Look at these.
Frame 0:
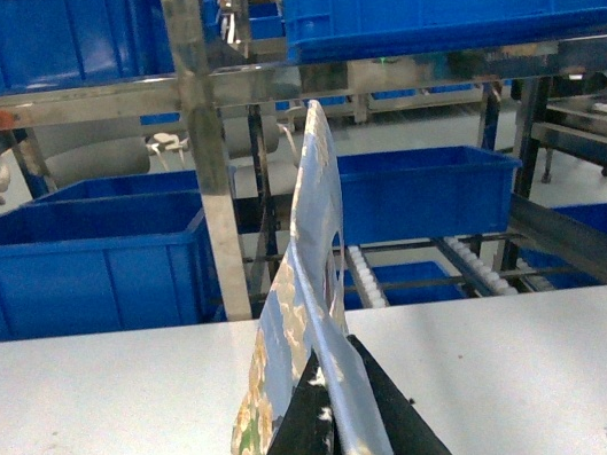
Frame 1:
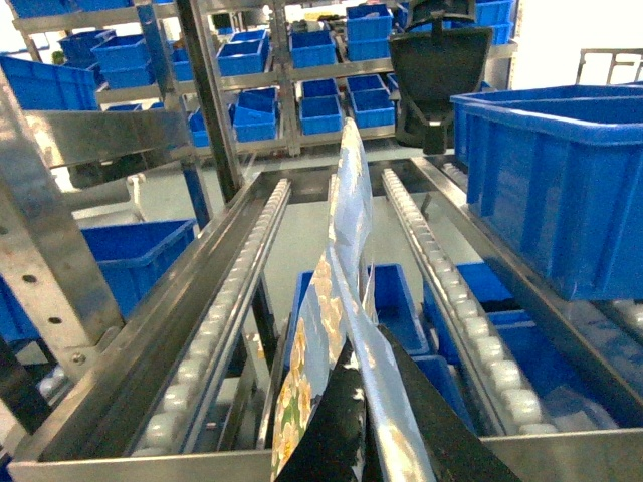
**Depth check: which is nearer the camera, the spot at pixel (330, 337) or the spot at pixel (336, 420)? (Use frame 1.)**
I'd say the spot at pixel (336, 420).

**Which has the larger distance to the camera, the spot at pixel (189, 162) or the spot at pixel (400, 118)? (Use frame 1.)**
The farther one is the spot at pixel (400, 118).

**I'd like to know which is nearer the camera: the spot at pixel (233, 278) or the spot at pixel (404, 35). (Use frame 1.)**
Pretty sure it's the spot at pixel (233, 278).

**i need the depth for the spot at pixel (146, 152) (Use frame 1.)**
78.7cm.

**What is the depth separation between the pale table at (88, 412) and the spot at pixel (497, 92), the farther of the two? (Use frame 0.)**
The spot at pixel (497, 92) sits 67.2cm further back.

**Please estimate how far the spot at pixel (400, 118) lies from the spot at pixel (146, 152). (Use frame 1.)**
156.1cm or so.

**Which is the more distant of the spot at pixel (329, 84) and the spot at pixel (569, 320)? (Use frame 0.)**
The farther one is the spot at pixel (569, 320).

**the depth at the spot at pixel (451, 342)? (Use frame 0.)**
About 60.5cm from the camera.

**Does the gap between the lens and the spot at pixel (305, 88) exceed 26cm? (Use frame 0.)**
yes

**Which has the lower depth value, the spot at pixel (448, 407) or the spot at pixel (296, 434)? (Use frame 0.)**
Should be the spot at pixel (296, 434).

